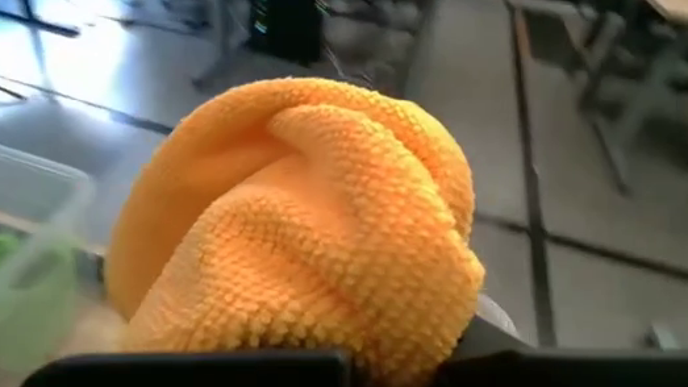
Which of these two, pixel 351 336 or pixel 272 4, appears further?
pixel 272 4

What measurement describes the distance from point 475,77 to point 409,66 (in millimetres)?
894

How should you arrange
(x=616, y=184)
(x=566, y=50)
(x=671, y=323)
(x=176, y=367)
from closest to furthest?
1. (x=176, y=367)
2. (x=671, y=323)
3. (x=616, y=184)
4. (x=566, y=50)

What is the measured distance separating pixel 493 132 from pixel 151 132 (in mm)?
1960

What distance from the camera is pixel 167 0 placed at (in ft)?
11.42

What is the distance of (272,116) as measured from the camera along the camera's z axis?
0.294ft

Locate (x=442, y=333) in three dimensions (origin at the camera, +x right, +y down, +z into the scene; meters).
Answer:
(0.014, 0.020, 0.062)

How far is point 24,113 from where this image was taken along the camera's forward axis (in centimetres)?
213.4

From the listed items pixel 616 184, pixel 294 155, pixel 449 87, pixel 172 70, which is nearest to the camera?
pixel 294 155

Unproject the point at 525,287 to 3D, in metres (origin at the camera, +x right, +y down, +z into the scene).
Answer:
(0.719, 0.374, 1.723)

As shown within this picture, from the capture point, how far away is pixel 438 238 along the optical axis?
0.217ft

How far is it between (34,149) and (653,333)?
2724 millimetres

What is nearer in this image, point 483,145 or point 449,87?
point 483,145

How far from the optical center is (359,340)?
6.3cm

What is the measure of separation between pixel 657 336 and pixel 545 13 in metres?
4.05

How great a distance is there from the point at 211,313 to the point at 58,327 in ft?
1.42

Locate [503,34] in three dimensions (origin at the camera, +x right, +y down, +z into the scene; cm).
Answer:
(146.2, -146.2, 396.6)

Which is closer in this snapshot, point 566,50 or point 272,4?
point 272,4

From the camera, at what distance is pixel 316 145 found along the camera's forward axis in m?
0.08

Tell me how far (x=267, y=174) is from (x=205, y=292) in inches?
1.08

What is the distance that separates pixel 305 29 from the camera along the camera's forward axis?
2841 millimetres

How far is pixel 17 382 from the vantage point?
0.37 meters

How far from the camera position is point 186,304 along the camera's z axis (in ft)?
0.23
